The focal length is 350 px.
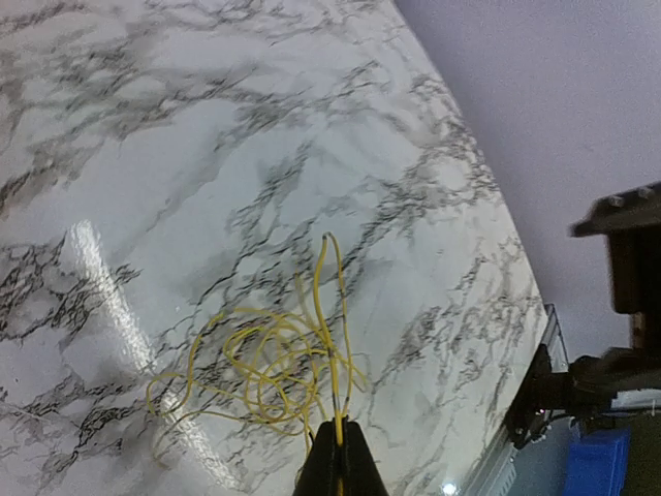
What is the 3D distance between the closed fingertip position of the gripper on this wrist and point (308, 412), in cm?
17.8

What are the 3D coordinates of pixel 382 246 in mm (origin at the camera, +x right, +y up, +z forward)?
(46, 8, 346)

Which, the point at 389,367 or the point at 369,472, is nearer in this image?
the point at 369,472

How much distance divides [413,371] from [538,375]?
30.5 cm

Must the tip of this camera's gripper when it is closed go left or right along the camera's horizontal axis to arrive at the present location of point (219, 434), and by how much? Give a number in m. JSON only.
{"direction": "left", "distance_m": 0.082}

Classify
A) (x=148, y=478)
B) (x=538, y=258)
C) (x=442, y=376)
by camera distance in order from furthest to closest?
(x=538, y=258), (x=442, y=376), (x=148, y=478)

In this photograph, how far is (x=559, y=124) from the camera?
0.49m

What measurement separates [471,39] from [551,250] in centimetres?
42.3

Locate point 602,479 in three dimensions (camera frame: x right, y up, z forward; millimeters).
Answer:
(532, -450, 454)

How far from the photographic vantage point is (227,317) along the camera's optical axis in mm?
236

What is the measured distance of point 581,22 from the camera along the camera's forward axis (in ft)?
1.25

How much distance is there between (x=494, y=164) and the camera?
1.953ft

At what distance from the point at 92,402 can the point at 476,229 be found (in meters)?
0.48

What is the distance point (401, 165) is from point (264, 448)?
32.8cm

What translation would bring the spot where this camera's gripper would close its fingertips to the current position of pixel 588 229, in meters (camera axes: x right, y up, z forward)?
(0.108, 0.064, 0.031)

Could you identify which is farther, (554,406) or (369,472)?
(554,406)

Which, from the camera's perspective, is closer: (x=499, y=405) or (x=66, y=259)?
(x=66, y=259)

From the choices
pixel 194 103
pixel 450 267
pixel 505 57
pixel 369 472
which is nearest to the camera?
pixel 369 472

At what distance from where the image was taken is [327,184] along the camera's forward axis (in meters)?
0.32

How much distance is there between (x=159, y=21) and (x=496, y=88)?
0.54m

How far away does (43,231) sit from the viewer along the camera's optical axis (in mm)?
169

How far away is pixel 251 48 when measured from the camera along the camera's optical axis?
1.001ft

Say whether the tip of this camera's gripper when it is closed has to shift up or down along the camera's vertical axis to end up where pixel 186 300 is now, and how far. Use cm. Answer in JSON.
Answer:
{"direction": "up", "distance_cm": 2.2}

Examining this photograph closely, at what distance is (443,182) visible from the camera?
44.9cm

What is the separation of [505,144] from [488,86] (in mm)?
111

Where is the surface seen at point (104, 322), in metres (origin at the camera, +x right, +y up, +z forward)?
(-0.146, -0.043, 0.184)

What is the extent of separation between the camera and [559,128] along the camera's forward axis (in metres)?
0.49
